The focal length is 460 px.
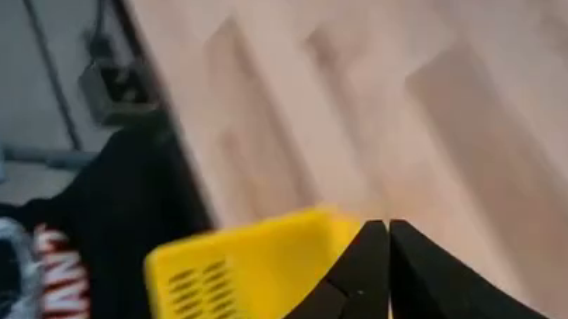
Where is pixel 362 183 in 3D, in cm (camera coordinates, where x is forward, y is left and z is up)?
(28.0, -4.9, -1.5)

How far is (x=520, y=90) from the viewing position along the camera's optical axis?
8.57 inches

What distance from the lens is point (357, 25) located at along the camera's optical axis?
0.28 m

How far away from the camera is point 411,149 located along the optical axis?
25.8 cm

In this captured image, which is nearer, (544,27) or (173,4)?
(544,27)

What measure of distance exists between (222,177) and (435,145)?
6.76 inches

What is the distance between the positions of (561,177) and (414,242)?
0.16 meters

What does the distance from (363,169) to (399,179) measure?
2.5cm

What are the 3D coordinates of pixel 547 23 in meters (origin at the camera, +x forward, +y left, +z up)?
(0.208, -0.129, 0.067)

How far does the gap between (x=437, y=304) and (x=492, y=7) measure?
0.21 metres

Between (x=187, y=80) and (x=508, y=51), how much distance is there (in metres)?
0.25

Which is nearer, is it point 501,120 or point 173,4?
point 501,120

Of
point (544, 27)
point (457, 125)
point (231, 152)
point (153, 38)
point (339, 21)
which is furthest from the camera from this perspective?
point (153, 38)

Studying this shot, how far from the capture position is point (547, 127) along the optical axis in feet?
0.69

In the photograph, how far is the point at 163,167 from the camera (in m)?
0.41

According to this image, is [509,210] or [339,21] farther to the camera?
[339,21]

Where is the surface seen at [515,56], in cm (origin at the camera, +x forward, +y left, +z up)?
(21.9, -11.8, 5.2)

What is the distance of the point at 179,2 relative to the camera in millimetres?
386

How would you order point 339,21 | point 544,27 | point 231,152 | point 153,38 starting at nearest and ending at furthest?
point 544,27
point 339,21
point 231,152
point 153,38

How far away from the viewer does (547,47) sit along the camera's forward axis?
20.9cm

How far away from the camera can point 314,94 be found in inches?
11.84

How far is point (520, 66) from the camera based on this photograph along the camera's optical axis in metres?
0.22

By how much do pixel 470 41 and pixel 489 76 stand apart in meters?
0.02
